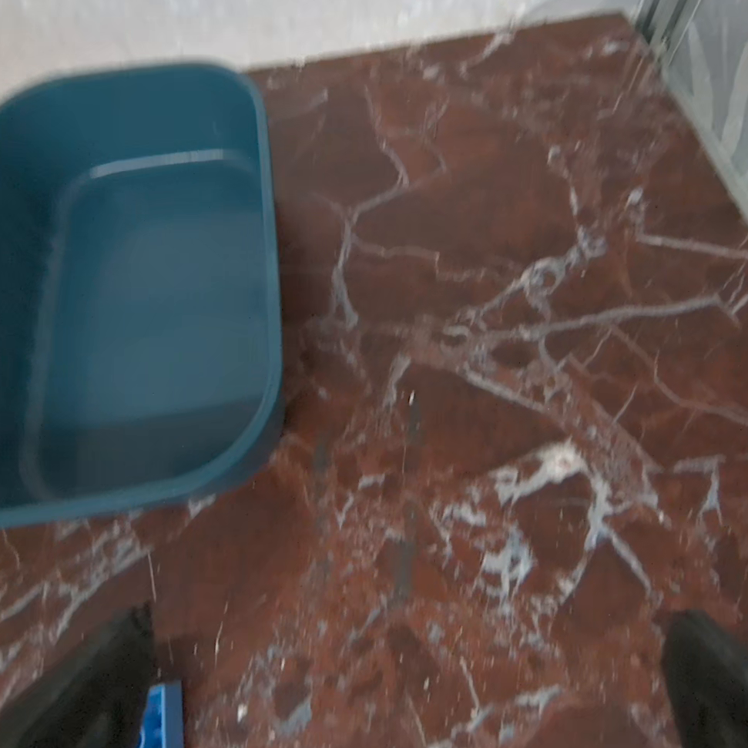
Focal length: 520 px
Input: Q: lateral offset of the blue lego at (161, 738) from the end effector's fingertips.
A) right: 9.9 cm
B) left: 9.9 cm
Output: B) left: 9.9 cm
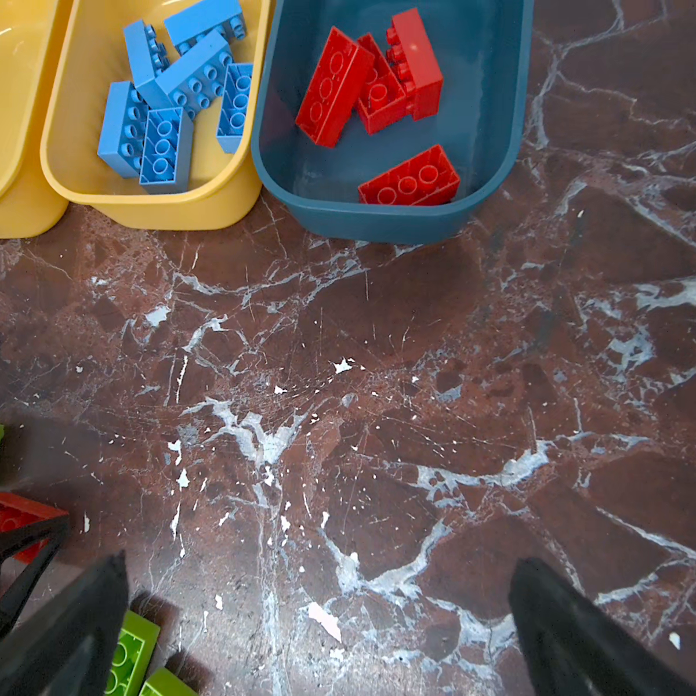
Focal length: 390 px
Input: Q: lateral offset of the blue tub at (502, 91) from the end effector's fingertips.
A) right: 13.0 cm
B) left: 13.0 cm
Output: A) right: 13.0 cm
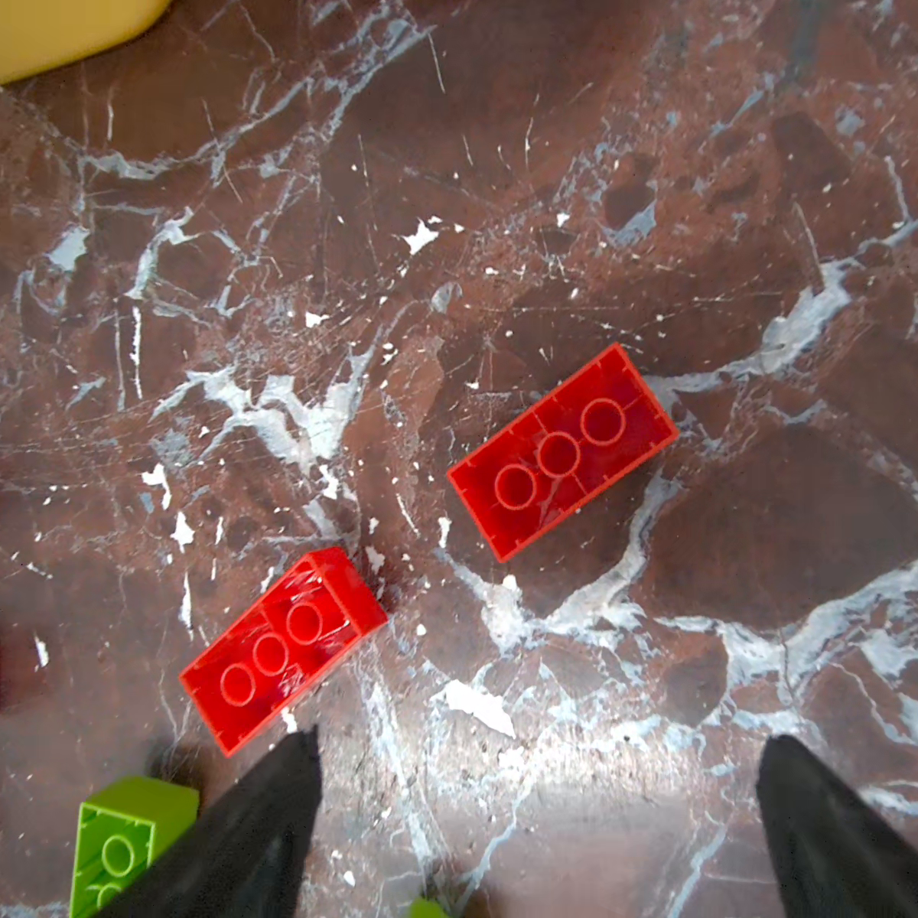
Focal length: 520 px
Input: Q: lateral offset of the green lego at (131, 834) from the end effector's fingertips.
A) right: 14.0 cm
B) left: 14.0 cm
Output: B) left: 14.0 cm
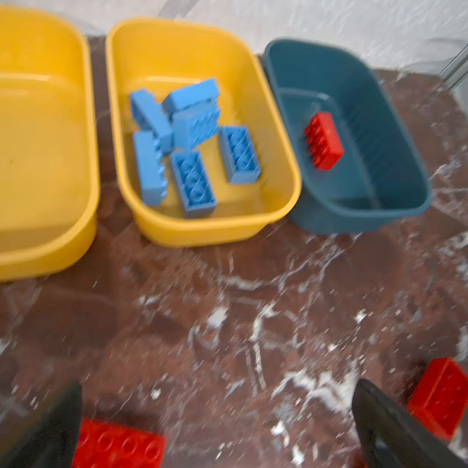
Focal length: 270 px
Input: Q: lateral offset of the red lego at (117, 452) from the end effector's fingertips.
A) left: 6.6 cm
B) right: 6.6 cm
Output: A) left: 6.6 cm
